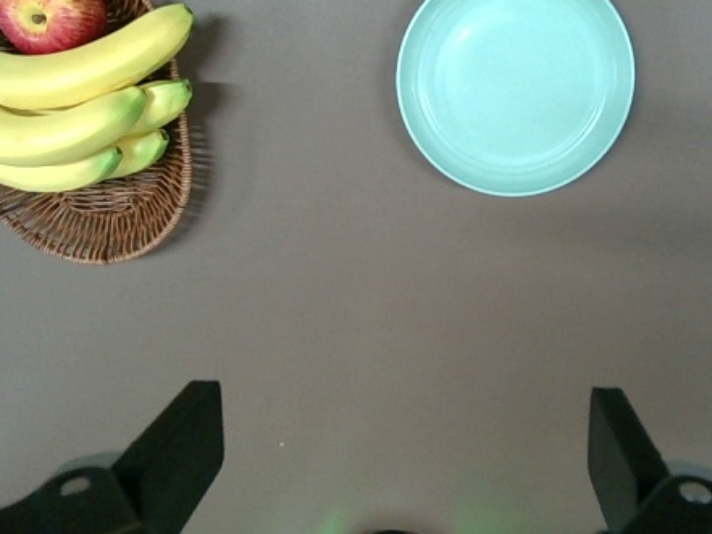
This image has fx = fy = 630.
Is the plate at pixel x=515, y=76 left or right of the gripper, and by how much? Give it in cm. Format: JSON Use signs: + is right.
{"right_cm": 7.1}
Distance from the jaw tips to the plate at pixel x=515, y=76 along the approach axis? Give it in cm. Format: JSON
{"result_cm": 39.5}
